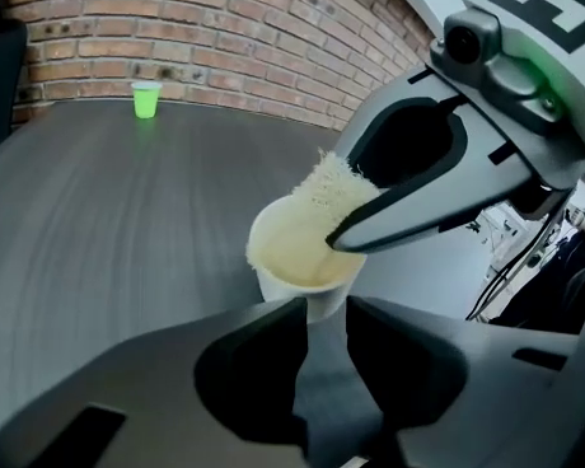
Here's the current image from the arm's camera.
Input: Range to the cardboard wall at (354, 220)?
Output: I can't see the cardboard wall here.
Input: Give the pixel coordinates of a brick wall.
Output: (202, 48)
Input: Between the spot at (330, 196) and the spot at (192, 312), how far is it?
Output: 16.4 centimetres
